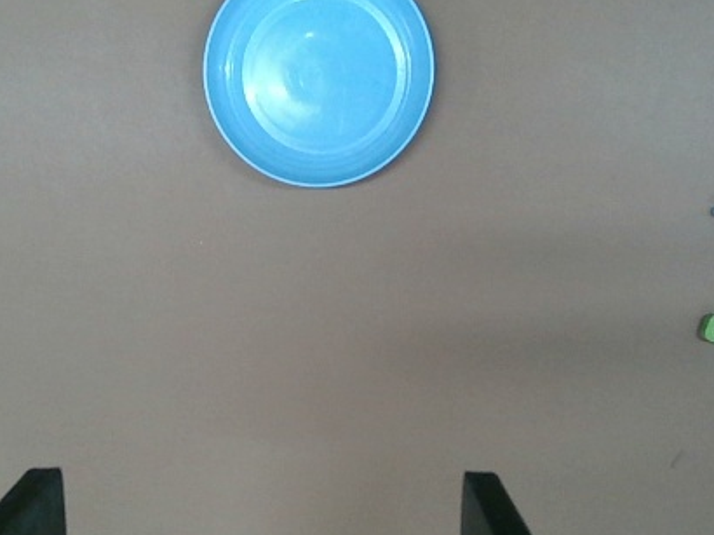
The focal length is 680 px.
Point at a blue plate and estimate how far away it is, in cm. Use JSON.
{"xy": [317, 72], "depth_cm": 60.4}
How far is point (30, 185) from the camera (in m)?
0.633
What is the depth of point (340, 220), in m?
0.625
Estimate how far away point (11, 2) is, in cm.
61.0
